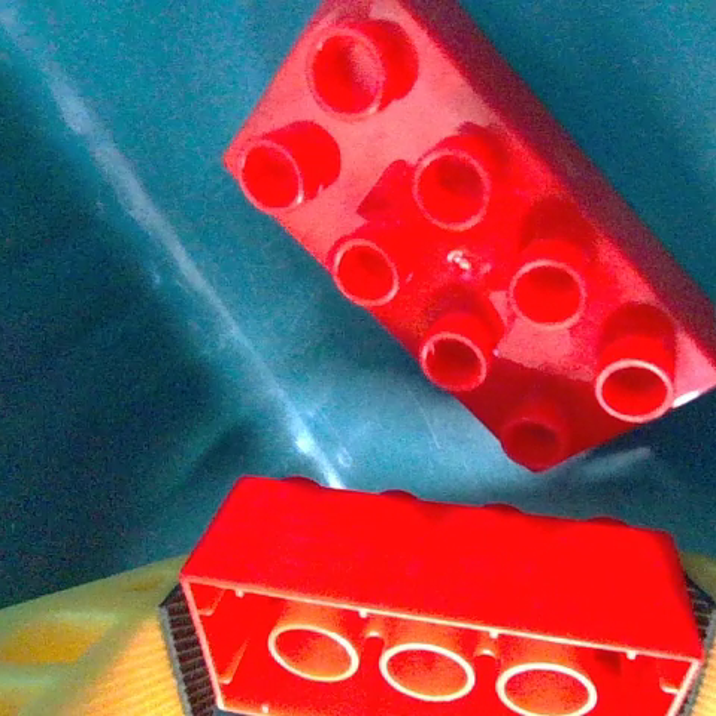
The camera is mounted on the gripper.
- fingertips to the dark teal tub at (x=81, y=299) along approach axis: 26 mm.
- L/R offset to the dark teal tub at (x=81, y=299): Left by 61 mm.
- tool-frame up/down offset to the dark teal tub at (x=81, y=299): Up by 38 mm.
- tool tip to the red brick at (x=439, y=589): 24 mm.
